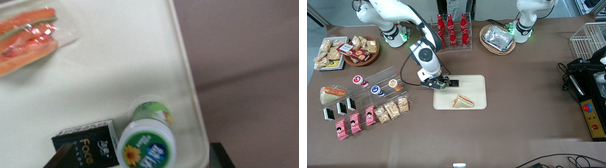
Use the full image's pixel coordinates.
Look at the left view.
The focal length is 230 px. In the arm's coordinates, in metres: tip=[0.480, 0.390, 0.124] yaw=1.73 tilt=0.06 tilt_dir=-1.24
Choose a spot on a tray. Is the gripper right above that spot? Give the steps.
Tray: at (115, 37)
Where the gripper would land: (158, 94)
Gap right in the image: about -0.050 m
Gap up in the image: about 0.073 m
Image right, in the arm's axes = (cos(yaw), sin(yaw)) = (cos(1.73), sin(1.73)) = (-0.159, 0.987)
Image up, in the arm's axes = (-sin(yaw), cos(yaw)) = (-0.987, -0.159)
Move = gap right * image right + gap up * image up = -0.050 * (-0.159, 0.987) + 0.073 * (-0.987, -0.159) = (-0.064, -0.061) m
Goal = tip + move = (0.480, 0.390) + (-0.064, -0.061) = (0.416, 0.329) m
Distance to move = sqrt((-0.064)^2 + (-0.061)^2) = 0.088 m
Lined up (within 0.02 m)? 0.088 >= 0.02, so no
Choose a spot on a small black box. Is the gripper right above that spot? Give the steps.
Small black box: at (87, 148)
Where the gripper would land: (158, 94)
Gap right in the image: about -0.083 m
Gap up in the image: about -0.059 m
Image right, in the arm's axes = (cos(yaw), sin(yaw)) = (cos(1.73), sin(1.73)) = (-0.159, 0.987)
Image up, in the arm's axes = (-sin(yaw), cos(yaw)) = (-0.987, -0.159)
Move = gap right * image right + gap up * image up = -0.083 * (-0.159, 0.987) + (-0.059) * (-0.987, -0.159) = (0.071, -0.073) m
Goal = tip + move = (0.480, 0.390) + (0.071, -0.073) = (0.551, 0.317) m
Distance to move = sqrt(0.071^2 + (-0.073)^2) = 0.102 m
Lined up (within 0.02 m)? 0.102 >= 0.02, so no
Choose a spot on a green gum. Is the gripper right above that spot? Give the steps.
Green gum: at (147, 148)
Where the gripper would land: (158, 94)
Gap right in the image: about -0.005 m
Gap up in the image: about -0.030 m
Image right, in the arm's axes = (cos(yaw), sin(yaw)) = (cos(1.73), sin(1.73)) = (-0.159, 0.987)
Image up, in the arm's axes = (-sin(yaw), cos(yaw)) = (-0.987, -0.159)
Move = gap right * image right + gap up * image up = -0.005 * (-0.159, 0.987) + (-0.030) * (-0.987, -0.159) = (0.030, 0.000) m
Goal = tip + move = (0.480, 0.390) + (0.030, 0.000) = (0.510, 0.390) m
Distance to move = sqrt(0.030^2 + 0.000^2) = 0.030 m
Lined up (within 0.02 m)? 0.030 >= 0.02, so no
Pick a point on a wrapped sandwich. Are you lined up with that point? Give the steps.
Wrapped sandwich: at (12, 43)
Where the gripper would land: (158, 94)
Gap right in the image: about -0.138 m
Gap up in the image: about 0.070 m
Image right, in the arm's axes = (cos(yaw), sin(yaw)) = (cos(1.73), sin(1.73)) = (-0.159, 0.987)
Image up, in the arm's axes = (-sin(yaw), cos(yaw)) = (-0.987, -0.159)
Move = gap right * image right + gap up * image up = -0.138 * (-0.159, 0.987) + 0.070 * (-0.987, -0.159) = (-0.047, -0.147) m
Goal = tip + move = (0.480, 0.390) + (-0.047, -0.147) = (0.433, 0.243) m
Distance to move = sqrt((-0.047)^2 + (-0.147)^2) = 0.154 m
Lined up (within 0.02 m)? 0.154 >= 0.02, so no
